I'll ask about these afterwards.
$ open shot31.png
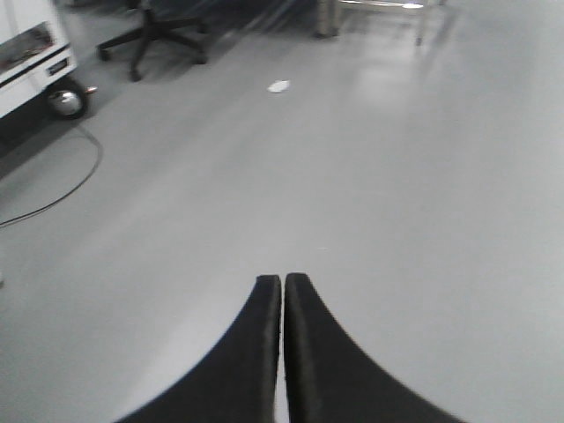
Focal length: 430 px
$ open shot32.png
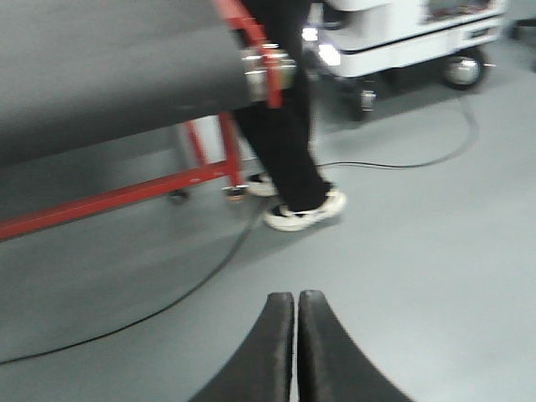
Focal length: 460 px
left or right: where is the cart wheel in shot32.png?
Right.
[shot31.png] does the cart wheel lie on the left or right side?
Left.
